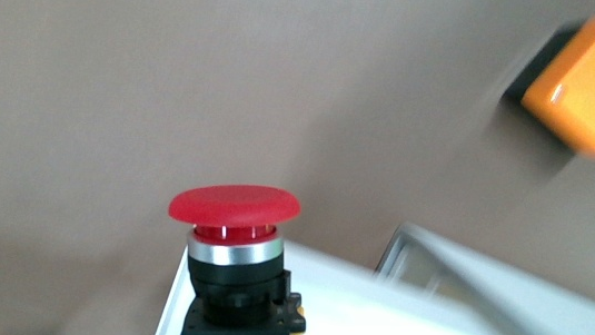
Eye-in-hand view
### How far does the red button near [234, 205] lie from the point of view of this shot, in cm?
Roughly 12.7 centimeters

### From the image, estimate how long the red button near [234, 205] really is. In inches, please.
Roughly 1.6 inches

